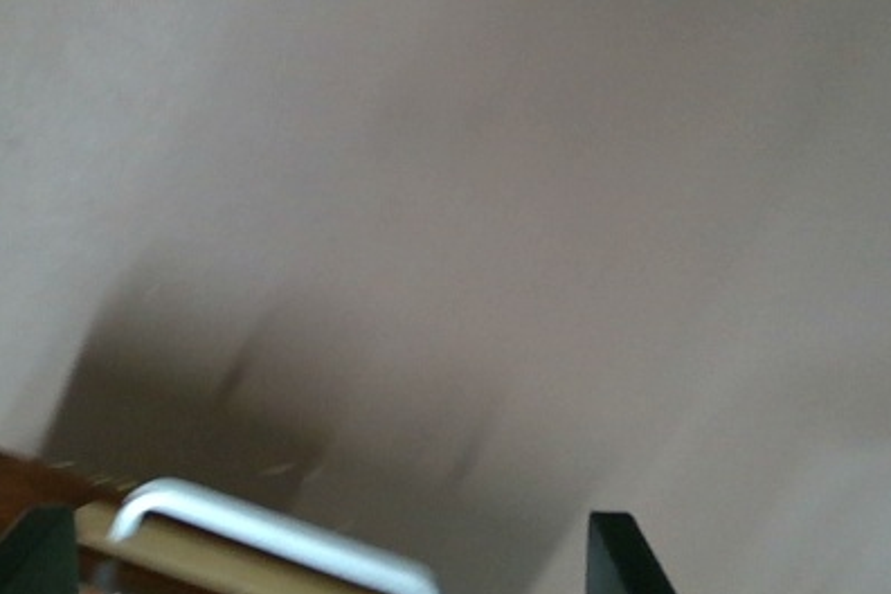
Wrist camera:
the handle @ 275,541 from fingertips, gripper axes = Left 4.8 cm, down 13.1 cm, forward 25.3 cm
